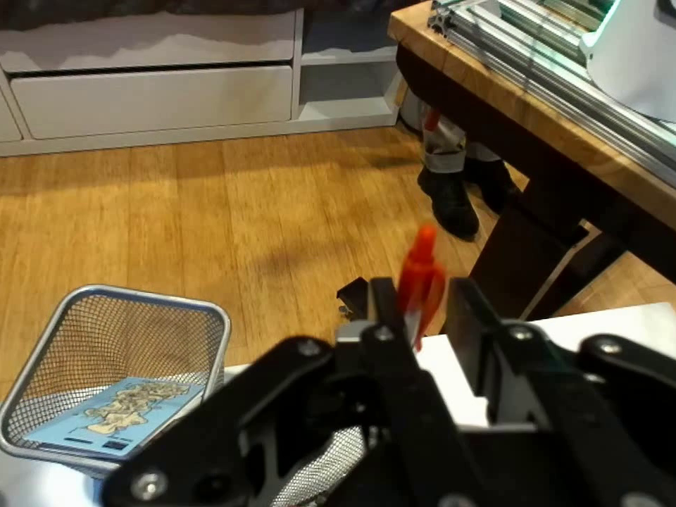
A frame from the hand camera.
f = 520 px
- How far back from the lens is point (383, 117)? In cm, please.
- About 182.8 cm from the camera.
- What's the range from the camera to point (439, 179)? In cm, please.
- Roughly 160.9 cm from the viewpoint.
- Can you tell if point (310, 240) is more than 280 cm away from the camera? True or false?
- False
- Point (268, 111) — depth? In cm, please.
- It's about 167.5 cm away.
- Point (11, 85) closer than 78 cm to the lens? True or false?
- False
